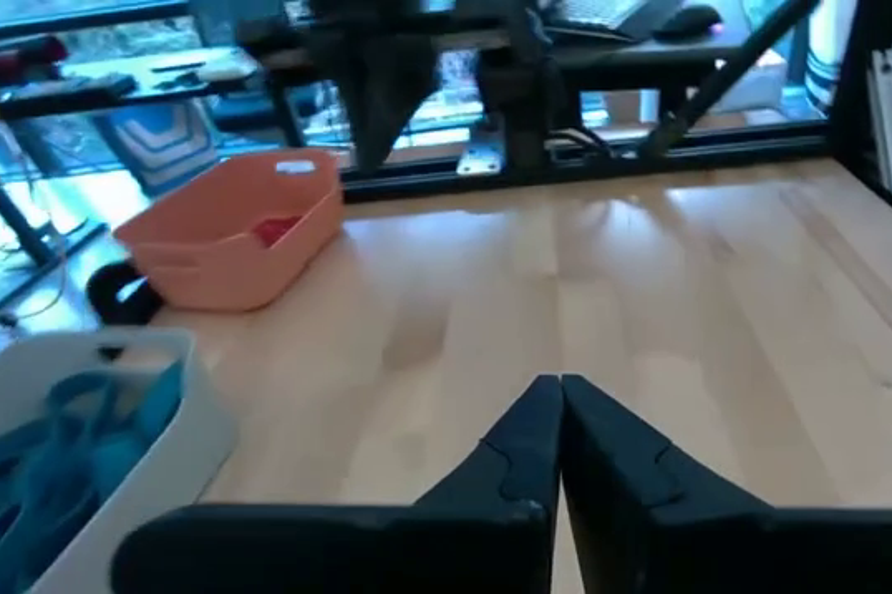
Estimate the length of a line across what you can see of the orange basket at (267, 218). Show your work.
Real size ≈ 20.8 cm
Edges: (155, 286), (338, 176)
Size in the image = sqrt((338 - 155)^2 + (286 - 176)^2) = 214 px
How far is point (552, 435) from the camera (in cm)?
7.7
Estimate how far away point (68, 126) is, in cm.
306.7
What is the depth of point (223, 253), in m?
0.439
